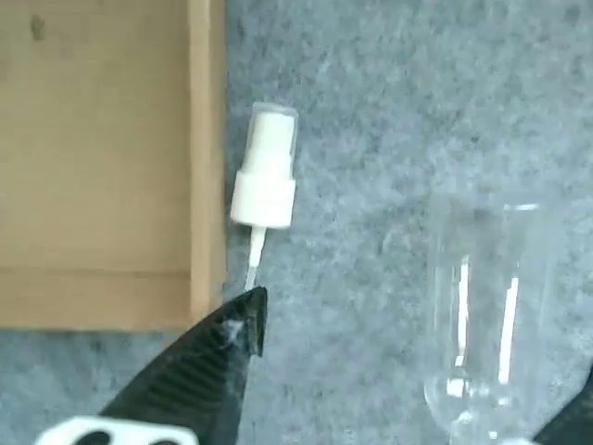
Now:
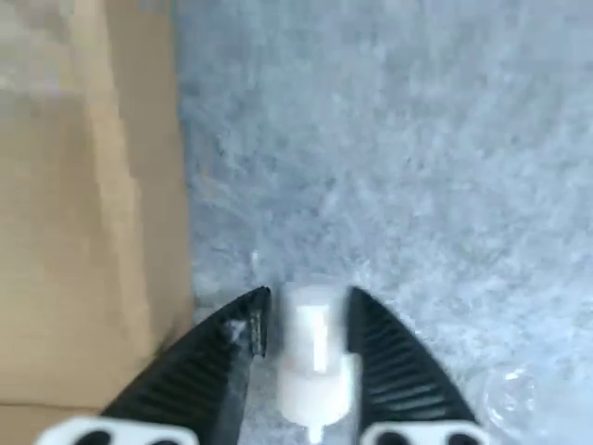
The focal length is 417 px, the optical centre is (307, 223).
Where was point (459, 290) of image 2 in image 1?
[421, 153]
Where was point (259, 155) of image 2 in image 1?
[267, 40]
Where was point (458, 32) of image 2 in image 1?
out of view
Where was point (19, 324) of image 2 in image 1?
[68, 195]
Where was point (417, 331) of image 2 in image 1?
[392, 192]
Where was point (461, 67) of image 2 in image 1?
out of view
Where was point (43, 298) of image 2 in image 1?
[91, 169]
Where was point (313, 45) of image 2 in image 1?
out of view
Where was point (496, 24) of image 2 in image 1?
out of view
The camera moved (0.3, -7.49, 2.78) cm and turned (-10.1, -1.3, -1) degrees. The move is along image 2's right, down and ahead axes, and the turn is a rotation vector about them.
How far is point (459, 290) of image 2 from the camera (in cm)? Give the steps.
In image 1: (421, 153)
Lens distortion: small
Corrected for the turn = (421, 153) rotated by (10.1, 1.3, 1) degrees = (439, 76)
Disparity in y = 76 - 290 = -214 px
Pixels from centre = 76 - 223 = -147 px
Depth = (focal length × move down - pixels from centre × move ahead) / disparity = (417 × (-7.49) - (-147) × 2.78) / (-214) = (-3123.33 - (-408.66)) / (-214) = -2714.67 / (-214) = 12.7 cm
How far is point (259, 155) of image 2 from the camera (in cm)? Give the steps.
In image 1: (267, 40)
Lens distortion: small
Corrected for the turn = (267, 40) rotated by (10.1, 1.3, 1) degrees = (277, -56)
Disparity in y = -56 - 155 = -211 px
Pixels from centre = -56 - 223 = -279 px
Depth = (focal length × move down - pixels from centre × move ahead) / disparity = (417 × (-7.49) - (-279) × 2.78) / (-211) = (-3123.33 - (-775.62)) / (-211) = -2347.71 / (-211) = 11.1 cm
